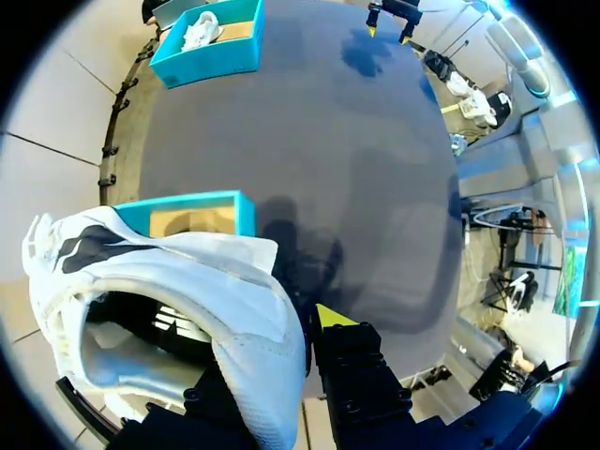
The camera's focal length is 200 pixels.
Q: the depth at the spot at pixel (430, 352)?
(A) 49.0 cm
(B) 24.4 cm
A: A
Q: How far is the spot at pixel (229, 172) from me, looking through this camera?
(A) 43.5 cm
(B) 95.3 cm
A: A
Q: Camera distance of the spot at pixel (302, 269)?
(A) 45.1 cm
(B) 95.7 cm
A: A
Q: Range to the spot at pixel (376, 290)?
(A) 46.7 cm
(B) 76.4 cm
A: A
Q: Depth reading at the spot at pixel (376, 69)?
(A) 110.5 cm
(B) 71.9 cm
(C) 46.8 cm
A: C
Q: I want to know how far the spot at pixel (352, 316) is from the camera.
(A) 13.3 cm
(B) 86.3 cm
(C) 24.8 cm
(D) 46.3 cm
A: D
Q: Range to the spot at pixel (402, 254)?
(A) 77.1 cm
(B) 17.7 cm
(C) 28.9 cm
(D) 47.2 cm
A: D
